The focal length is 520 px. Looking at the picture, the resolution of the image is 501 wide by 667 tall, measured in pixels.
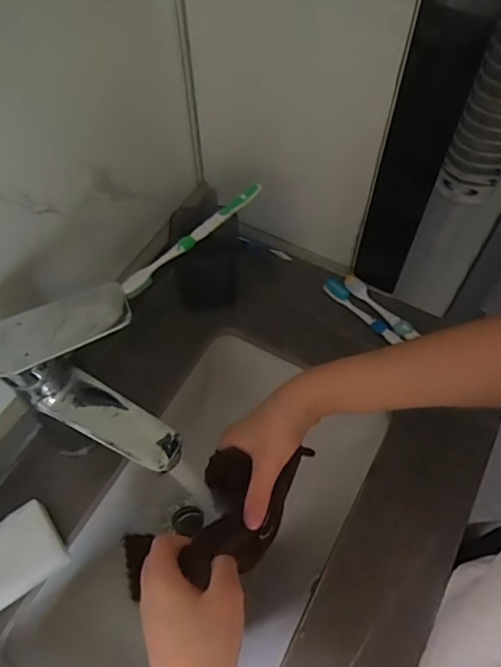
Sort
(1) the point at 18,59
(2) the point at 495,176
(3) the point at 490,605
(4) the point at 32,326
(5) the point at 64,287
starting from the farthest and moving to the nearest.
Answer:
(2) the point at 495,176 → (1) the point at 18,59 → (5) the point at 64,287 → (4) the point at 32,326 → (3) the point at 490,605

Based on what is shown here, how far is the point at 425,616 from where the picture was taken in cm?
42.0

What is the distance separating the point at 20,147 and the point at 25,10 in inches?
6.24

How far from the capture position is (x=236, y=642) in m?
0.292

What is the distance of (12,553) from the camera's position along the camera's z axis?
0.424 m

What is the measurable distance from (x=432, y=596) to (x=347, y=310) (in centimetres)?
28.2

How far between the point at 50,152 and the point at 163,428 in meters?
0.413

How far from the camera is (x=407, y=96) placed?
653 mm

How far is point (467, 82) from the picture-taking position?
640mm

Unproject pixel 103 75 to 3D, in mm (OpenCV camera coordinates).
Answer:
(-156, -274, 557)

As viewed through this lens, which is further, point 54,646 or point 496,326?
point 54,646

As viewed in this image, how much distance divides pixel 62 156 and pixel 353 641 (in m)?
0.593

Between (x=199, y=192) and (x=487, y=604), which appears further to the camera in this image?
(x=199, y=192)

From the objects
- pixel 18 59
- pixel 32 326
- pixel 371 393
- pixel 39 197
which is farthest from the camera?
pixel 39 197

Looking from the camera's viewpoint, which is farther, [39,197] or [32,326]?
[39,197]

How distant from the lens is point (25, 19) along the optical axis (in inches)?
19.97

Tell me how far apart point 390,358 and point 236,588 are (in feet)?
0.634

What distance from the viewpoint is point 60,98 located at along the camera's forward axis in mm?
578

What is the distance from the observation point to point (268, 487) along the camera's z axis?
403mm

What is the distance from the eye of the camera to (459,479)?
0.467 metres

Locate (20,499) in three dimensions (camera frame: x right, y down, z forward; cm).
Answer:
(-20.5, 14.8, 46.5)

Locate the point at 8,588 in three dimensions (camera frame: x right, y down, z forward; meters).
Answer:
(-0.194, 0.204, 0.417)

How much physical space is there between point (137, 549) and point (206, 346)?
0.759 feet
